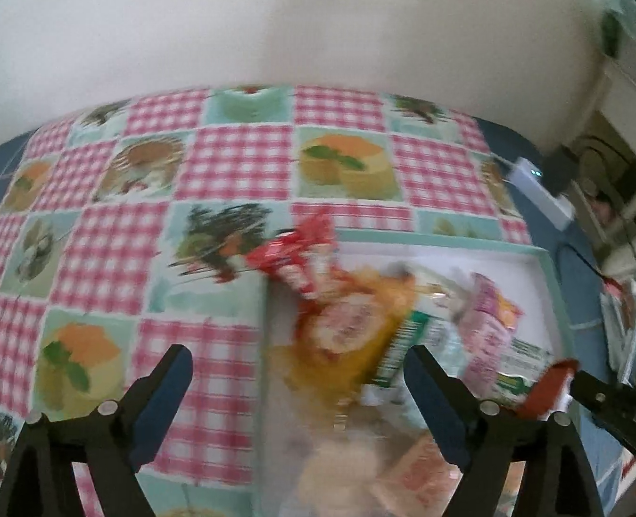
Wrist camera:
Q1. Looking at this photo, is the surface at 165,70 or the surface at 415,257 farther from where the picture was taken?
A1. The surface at 165,70 lies farther out.

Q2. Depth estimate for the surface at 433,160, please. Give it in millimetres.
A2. Close to 338 mm.

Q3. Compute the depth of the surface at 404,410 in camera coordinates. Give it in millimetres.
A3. 137 mm, roughly.

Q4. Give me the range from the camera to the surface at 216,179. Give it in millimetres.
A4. That's 286 mm.

